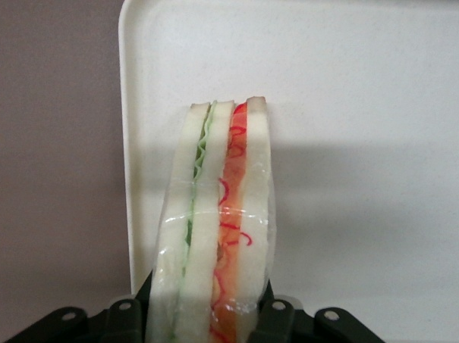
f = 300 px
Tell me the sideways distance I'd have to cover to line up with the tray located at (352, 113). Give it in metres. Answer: Best guess: 0.088 metres right.
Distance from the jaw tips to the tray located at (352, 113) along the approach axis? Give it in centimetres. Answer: 3.9 centimetres along the approach axis.
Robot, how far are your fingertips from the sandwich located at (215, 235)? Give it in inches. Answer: 2.0 inches away.
